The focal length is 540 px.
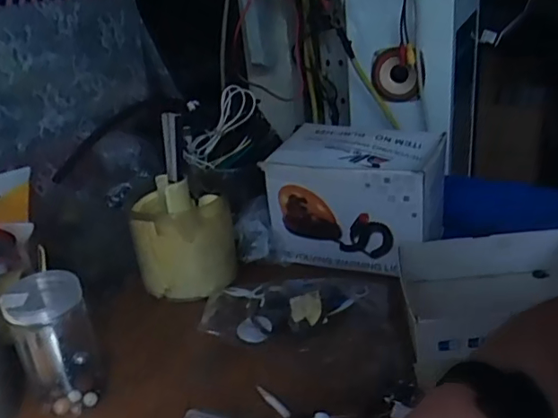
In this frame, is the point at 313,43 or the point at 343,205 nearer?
the point at 343,205

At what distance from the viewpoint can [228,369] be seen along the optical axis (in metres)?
0.544

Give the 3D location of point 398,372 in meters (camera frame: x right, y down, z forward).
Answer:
(0.113, 0.154, 0.500)

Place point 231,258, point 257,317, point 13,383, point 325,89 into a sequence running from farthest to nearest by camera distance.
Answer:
point 325,89 → point 231,258 → point 257,317 → point 13,383

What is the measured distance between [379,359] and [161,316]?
0.267 m

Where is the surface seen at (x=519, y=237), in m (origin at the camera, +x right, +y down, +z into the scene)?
(0.284, 0.033, 0.619)

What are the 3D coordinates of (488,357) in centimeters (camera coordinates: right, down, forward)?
(12.8, 9.0, 32.0)

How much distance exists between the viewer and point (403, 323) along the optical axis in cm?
53.7

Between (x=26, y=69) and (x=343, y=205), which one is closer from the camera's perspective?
(x=343, y=205)

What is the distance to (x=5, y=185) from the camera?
573mm

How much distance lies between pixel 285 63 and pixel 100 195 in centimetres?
33.3

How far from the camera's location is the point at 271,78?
821mm

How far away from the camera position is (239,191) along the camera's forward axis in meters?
0.734

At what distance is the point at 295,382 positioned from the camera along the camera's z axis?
0.519 m

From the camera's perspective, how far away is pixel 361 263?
67.6 centimetres

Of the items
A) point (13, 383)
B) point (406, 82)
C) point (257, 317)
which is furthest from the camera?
point (406, 82)

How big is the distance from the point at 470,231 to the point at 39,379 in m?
0.551

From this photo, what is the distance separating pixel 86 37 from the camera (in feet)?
2.621

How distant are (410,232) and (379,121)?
0.812 ft

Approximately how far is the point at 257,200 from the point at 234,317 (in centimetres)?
16.5

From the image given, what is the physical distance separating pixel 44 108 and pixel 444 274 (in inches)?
21.97

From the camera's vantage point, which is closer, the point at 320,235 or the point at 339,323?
the point at 339,323

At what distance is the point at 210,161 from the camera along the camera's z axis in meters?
0.721
